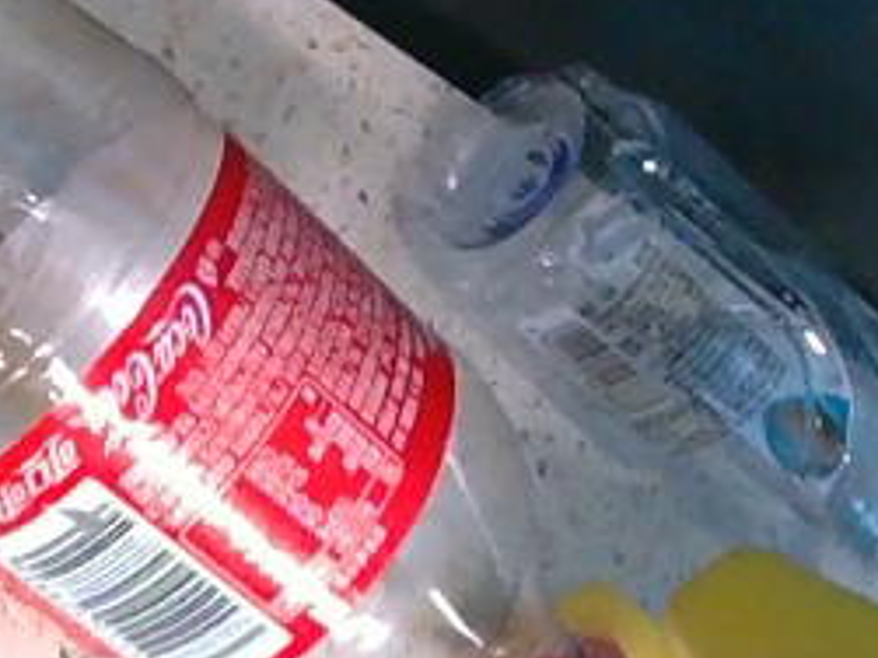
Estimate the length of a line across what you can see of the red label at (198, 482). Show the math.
Actual size ≈ 5.6 cm
Edges: (71, 630), (375, 278)
Size in pixels = √((375 − 71)² + (630 − 278)²) = 465 px
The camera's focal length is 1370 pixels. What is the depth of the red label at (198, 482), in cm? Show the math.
Distance = focal length × actual size / size in pixels = 1370 × 5.6 / 465 = 16.5 cm
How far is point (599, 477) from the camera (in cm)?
27.9
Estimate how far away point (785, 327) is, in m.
0.24
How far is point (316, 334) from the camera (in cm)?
16.1
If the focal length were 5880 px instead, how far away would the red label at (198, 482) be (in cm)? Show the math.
Distance = focal length × actual size / size in pixels = 5880 × 5.6 / 465 = 70.8 cm
